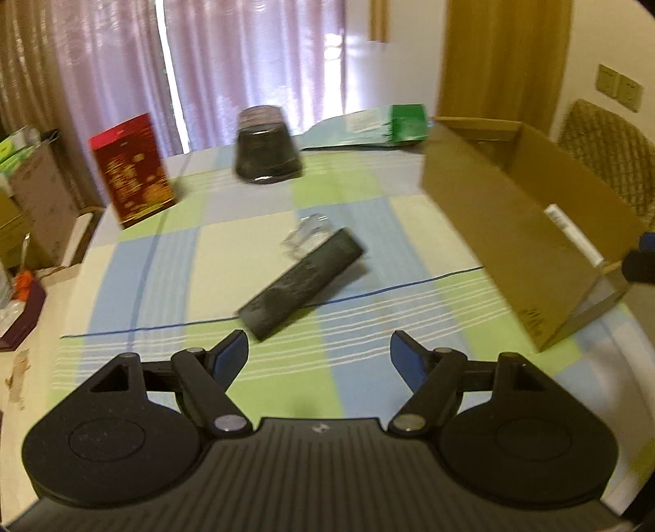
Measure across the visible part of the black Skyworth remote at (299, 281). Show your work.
True size ≈ 3.8 cm
Opposite edges: (289, 269), (312, 297)
Apparent size = √((312 − 289)² + (297 − 269)²) = 36 px
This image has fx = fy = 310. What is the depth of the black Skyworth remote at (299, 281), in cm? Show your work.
Depth = focal length × true size ÷ apparent size = 310 × 3.8 ÷ 36 = 32.7 cm
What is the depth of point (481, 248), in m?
0.355
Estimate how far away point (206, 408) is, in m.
0.064
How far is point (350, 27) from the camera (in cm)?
104.4
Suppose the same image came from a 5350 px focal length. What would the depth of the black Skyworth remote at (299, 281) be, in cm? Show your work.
Depth = focal length × true size ÷ apparent size = 5350 × 3.8 ÷ 36 = 564.7 cm
